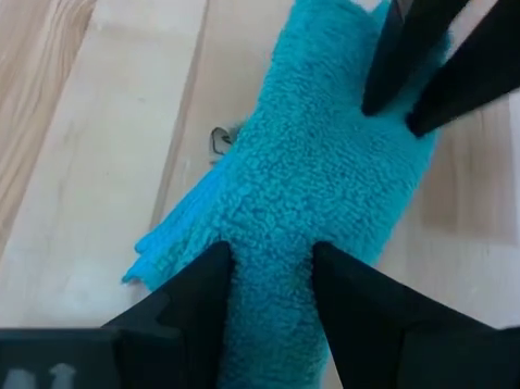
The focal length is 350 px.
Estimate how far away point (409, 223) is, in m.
0.11
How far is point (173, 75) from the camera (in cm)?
11.4
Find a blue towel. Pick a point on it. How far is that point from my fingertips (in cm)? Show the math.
Where the fingertips would meet: at (266, 258), depth ≈ 11.0 cm
Blue towel: at (311, 183), depth ≈ 10.8 cm
Forward = object depth − fingertip depth = 10.8 − 11.0 = -0.2 cm
Right of the fingertips ≈ 1.4 cm
Down from the fingertips ≈ -2.3 cm
Distance = √(forward² + right² + down²) = √((-0.2)² + 1.4² + (-2.3)²) = 2.7 cm
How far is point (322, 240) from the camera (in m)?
0.10
